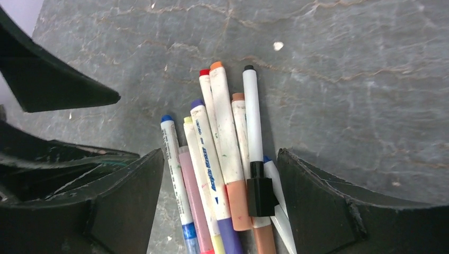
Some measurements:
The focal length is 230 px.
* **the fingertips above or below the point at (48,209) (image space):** above
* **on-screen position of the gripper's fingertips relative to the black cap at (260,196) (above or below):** above
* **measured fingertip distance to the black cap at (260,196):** 3.6 centimetres
